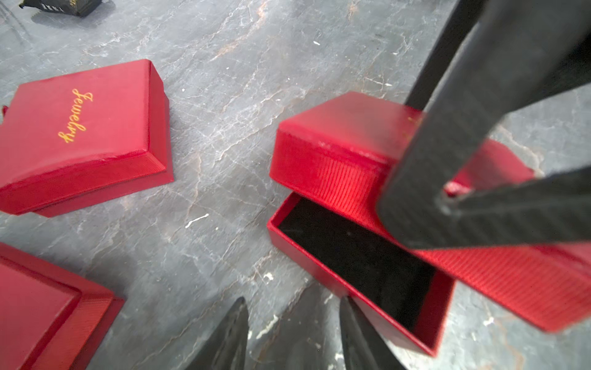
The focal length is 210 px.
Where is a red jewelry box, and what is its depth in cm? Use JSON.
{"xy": [85, 133], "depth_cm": 11.9}
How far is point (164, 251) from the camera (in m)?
0.126
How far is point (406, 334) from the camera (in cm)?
7.8
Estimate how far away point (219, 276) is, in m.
0.119
